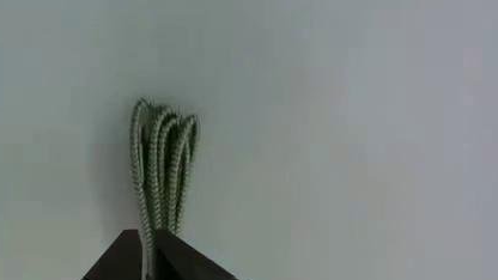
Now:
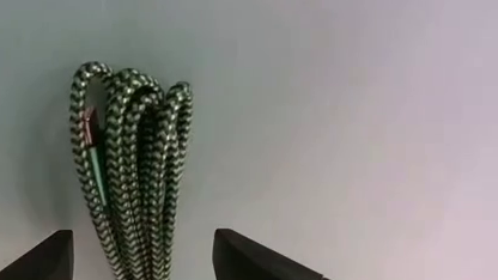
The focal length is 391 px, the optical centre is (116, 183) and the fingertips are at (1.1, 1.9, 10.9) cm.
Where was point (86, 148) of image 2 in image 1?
[137, 148]
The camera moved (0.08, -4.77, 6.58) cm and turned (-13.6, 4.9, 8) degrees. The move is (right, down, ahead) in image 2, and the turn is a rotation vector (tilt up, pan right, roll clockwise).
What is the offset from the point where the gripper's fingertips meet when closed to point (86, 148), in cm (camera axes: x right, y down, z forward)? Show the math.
Same point in image 1: (137, 148)
Lens distortion: small
With the camera's turn undone = (137, 148) rotated by (13.6, -4.9, -8) degrees = (92, 50)
Parallax in y = 50 − 148 = -98 px
Pixels from centre = 50 − 183 = -133 px
Depth = (focal length × move down − pixels from centre × move ahead) / parallax = (391 × (-4.77) − (-133) × 6.58) / (-98) = (-1865.07 − (-875.14)) / (-98) = -989.93 / (-98) = 10.1 cm
Right of the camera = (x − centre x) × depth / focal length = (86 − 116) × 10.1 / 391 = -0.8 cm
Down from the camera = (y − centre y) × depth / focal length = (148 − 183) × 10.1 / 391 = -0.9 cm
Offset = (right, down, depth) − fingertips = (-0.8, -0.9, 10.1) − (1.1, 1.9, 10.9) = (-1.9, -2.8, -0.8) cm
Between the fingers? no
